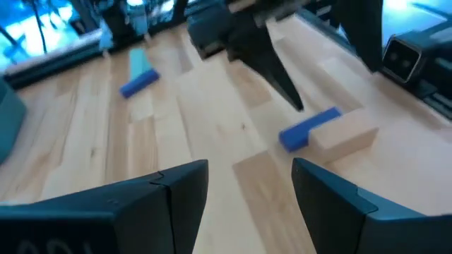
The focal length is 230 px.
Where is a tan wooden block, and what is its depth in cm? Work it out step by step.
Location: (341, 137)
Edge pixels: (313, 148), (374, 122)
Size in the image = √((374 − 313)² + (148 − 122)²) = 66 px
True size ≈ 6.7 cm
Distance = focal length × true size / size in the image = 230 × 6.7 / 66 = 23.3 cm
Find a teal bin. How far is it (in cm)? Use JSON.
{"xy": [13, 109], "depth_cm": 43.2}
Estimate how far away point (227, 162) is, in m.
0.277
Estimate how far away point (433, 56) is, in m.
0.257
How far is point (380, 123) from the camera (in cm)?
26.4
